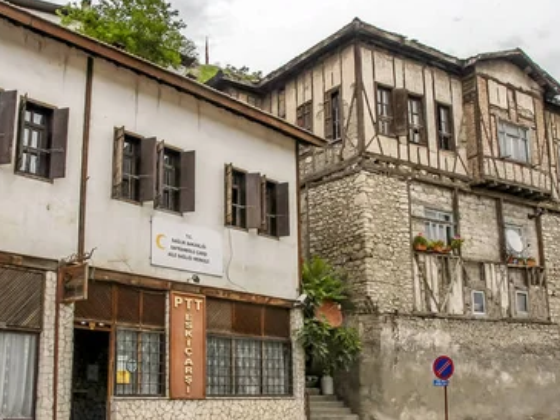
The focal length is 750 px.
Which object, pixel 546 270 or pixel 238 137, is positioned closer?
pixel 238 137

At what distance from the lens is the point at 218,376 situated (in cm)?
1504

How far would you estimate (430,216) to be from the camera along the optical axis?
69.3 ft

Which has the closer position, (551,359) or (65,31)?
(65,31)

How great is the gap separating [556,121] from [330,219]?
9.86 meters

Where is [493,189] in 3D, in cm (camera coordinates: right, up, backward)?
(636, 61, -2264)

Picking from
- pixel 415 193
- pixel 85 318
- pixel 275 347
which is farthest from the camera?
pixel 415 193

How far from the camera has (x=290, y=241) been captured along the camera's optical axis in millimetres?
17356

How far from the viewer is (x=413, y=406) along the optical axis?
61.2 ft

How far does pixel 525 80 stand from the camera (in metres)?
24.3

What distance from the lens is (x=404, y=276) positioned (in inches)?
778

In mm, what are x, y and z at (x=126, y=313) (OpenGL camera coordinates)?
(-2830, -1910, -13626)

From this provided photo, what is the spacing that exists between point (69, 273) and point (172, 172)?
3.60 m

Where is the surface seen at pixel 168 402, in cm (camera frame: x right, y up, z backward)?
(-209, -359, -1377)

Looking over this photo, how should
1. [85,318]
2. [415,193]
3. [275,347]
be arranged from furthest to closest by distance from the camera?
[415,193] > [275,347] > [85,318]

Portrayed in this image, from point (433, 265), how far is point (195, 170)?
817cm

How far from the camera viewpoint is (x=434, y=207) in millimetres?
21244

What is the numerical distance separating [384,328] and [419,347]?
1264 millimetres

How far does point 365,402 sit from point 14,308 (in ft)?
30.8

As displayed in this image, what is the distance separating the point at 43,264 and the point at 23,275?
16.5 inches

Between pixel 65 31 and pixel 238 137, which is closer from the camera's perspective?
pixel 65 31

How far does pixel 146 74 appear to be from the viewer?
14646mm

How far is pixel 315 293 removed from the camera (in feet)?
58.3
